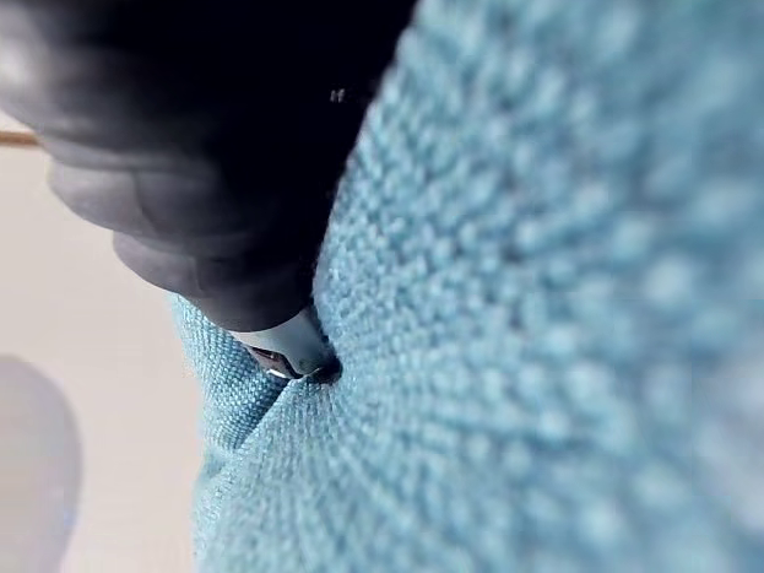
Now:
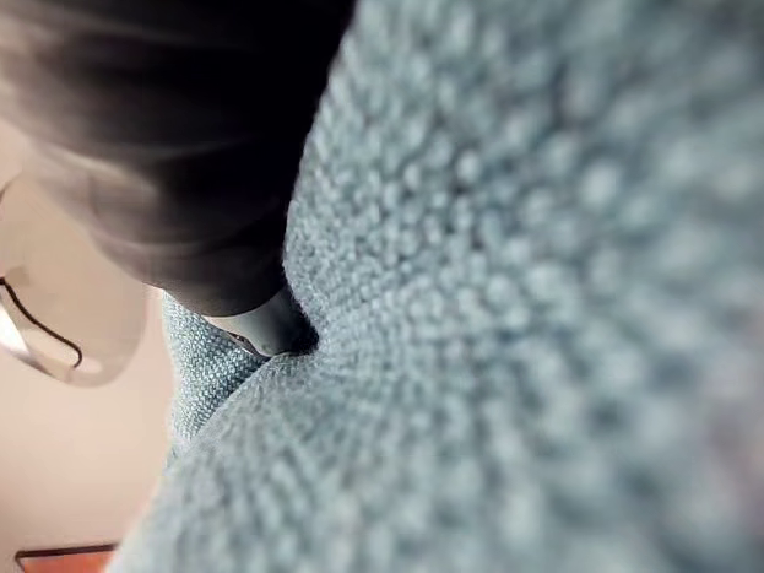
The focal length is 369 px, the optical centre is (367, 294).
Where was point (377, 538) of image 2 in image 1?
out of view
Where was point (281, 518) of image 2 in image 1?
out of view
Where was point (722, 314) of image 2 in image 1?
out of view
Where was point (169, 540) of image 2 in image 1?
out of view
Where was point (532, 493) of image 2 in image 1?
out of view
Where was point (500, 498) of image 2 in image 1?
out of view
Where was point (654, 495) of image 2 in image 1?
out of view
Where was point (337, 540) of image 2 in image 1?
out of view
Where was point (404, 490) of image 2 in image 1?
out of view
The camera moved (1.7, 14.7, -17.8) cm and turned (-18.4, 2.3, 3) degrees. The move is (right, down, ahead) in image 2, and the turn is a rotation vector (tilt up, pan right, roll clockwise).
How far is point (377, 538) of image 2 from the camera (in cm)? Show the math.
Match in image 1: out of view, so can't triangulate
Depth ≈ 3.2 cm
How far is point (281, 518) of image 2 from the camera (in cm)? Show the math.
Match in image 1: out of view, so can't triangulate
Depth ≈ 3.9 cm
